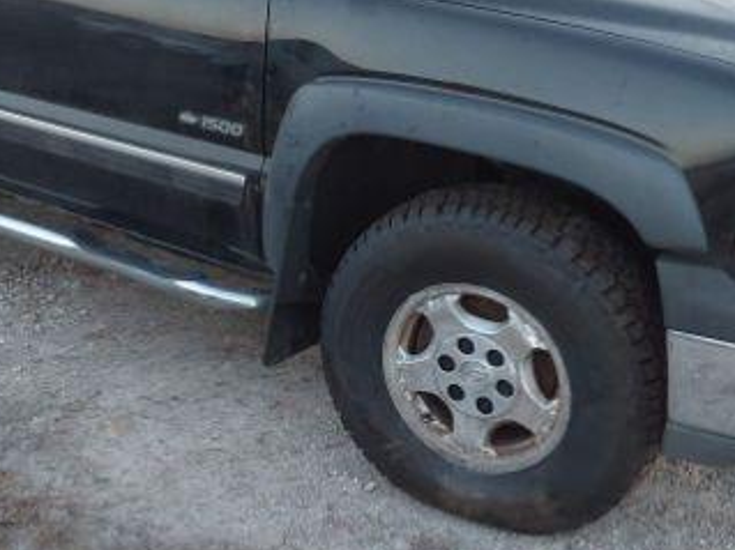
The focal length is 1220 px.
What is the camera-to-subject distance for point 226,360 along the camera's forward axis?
12.7ft

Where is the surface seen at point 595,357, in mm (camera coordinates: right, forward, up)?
(486, 2649, -175)

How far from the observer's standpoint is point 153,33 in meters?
3.14

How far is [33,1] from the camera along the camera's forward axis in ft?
11.1

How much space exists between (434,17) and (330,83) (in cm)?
30

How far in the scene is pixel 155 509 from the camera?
3.10 metres

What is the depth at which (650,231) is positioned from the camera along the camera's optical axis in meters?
2.46

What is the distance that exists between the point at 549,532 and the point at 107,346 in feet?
5.44

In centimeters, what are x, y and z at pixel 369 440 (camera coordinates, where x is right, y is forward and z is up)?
(0, 310, -41)

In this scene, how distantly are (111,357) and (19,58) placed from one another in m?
0.99

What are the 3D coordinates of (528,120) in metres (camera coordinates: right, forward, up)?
(0.33, 2.53, 0.32)

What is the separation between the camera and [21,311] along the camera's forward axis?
13.7 ft

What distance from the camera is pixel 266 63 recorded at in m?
2.95

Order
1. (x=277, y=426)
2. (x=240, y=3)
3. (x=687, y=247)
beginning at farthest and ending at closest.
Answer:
(x=277, y=426) > (x=240, y=3) > (x=687, y=247)

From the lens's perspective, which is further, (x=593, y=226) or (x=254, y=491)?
(x=254, y=491)

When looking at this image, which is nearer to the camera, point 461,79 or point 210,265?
point 461,79

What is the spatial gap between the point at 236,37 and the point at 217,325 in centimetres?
136

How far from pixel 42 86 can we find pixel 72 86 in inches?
5.1

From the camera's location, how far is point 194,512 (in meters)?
3.09

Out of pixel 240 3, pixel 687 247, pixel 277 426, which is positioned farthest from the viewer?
pixel 277 426

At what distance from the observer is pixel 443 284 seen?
9.27ft

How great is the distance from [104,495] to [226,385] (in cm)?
66

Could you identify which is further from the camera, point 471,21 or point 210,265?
point 210,265
